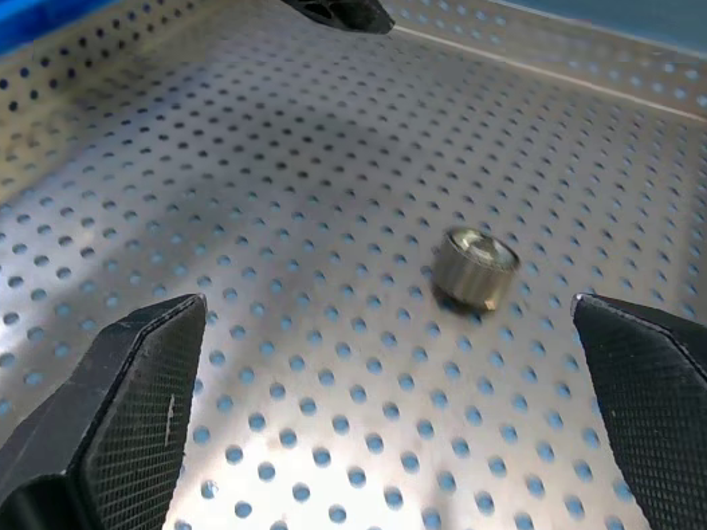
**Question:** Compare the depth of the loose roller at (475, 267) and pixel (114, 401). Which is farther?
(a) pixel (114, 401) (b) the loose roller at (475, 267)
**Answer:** (b) the loose roller at (475, 267)

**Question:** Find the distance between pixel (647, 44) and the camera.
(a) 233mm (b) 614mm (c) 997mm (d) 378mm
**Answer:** (d) 378mm

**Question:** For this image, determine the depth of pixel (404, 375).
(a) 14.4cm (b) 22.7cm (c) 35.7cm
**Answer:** (b) 22.7cm

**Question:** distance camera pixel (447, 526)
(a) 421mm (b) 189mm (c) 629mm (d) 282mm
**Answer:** (b) 189mm

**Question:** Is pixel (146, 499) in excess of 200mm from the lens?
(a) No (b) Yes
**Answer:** (a) No

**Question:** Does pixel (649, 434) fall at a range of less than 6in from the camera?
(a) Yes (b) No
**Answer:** (a) Yes

